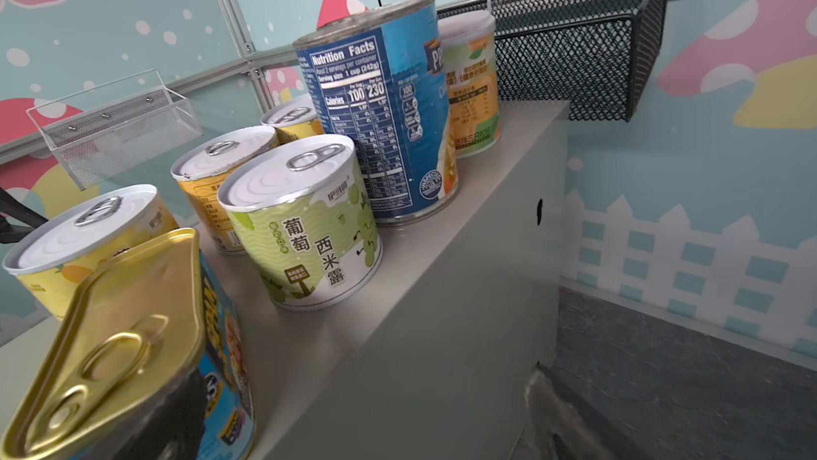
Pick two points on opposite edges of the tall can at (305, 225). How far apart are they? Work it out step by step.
Physical span ≈ 6.5 cm
Endpoints: (249, 254), (367, 195)
Span in pixels = √((367 − 249)² + (254 − 195)²) = 132 px
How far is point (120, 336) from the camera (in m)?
0.11
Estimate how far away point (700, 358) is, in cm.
42.1
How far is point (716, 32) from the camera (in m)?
0.34
